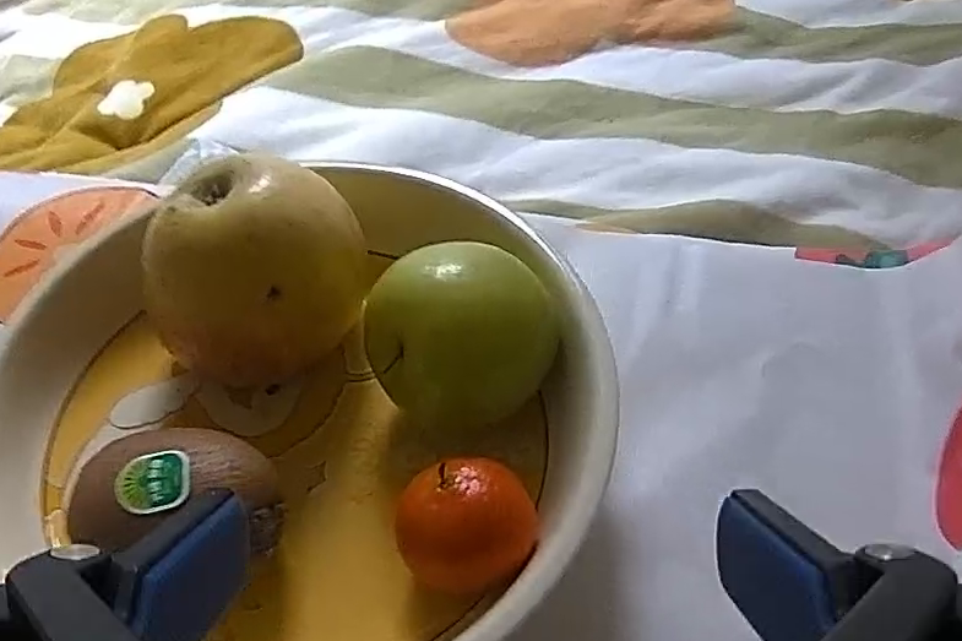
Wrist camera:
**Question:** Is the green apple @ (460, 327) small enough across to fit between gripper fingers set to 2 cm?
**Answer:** No

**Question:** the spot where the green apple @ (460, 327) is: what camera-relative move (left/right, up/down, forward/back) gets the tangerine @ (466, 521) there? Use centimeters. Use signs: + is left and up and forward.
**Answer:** (0.2, 4.8, 2.4)

